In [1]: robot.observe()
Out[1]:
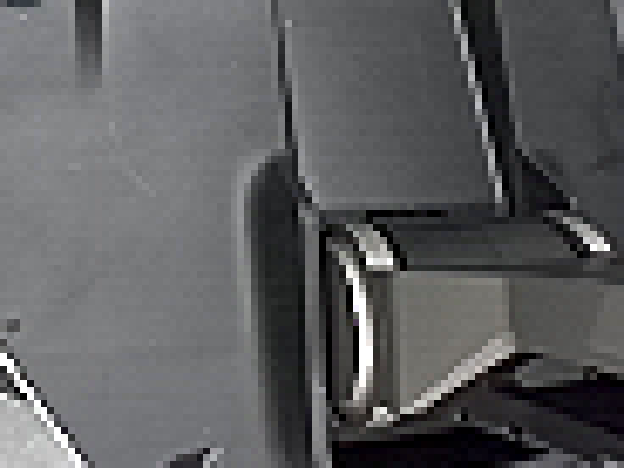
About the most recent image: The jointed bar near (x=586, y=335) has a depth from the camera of 23.5 centimeters.
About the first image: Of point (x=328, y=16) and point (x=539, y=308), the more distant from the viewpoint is point (x=328, y=16).
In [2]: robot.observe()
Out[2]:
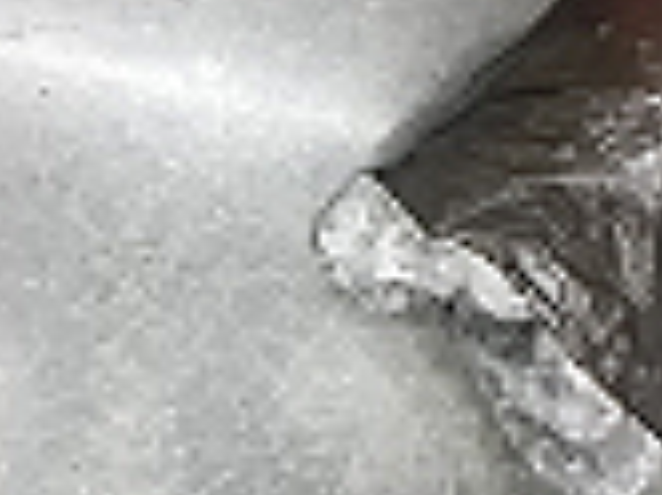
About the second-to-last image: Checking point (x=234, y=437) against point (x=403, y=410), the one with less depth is point (x=403, y=410).
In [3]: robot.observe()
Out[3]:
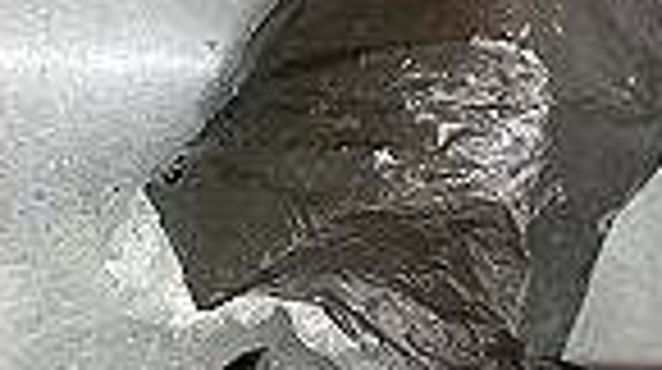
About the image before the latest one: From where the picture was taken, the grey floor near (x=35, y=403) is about 53.9 centimeters away.
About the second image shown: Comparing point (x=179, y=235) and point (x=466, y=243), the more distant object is point (x=179, y=235).
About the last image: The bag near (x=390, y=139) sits 16.9 centimeters from the camera.
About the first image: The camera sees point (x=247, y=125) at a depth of 42.8 centimeters.
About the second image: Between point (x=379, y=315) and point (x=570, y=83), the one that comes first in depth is point (x=570, y=83).
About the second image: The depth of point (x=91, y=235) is 55.7 centimeters.
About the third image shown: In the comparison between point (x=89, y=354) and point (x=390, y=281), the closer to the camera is point (x=390, y=281).
